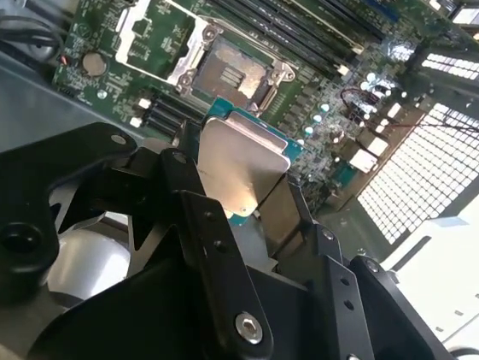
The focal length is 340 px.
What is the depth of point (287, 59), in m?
0.310
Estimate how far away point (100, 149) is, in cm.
9.6
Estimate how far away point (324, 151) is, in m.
0.353
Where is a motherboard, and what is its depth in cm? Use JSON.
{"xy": [273, 43], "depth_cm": 30.3}
